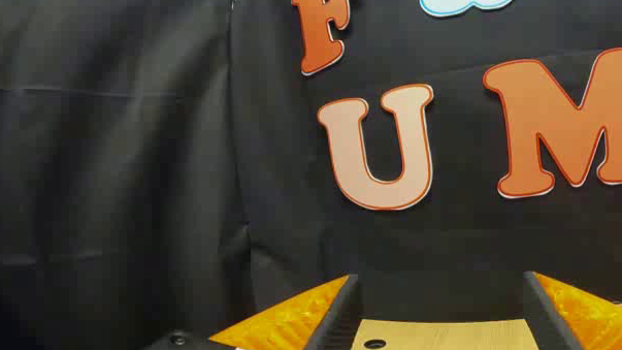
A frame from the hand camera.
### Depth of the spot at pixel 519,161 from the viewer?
0.564 m

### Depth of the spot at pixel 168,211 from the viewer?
0.810 m

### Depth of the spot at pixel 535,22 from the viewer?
0.490 m

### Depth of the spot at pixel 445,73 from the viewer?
0.637 m

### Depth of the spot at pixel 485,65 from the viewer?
0.578 m

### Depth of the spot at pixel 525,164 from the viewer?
0.557 m

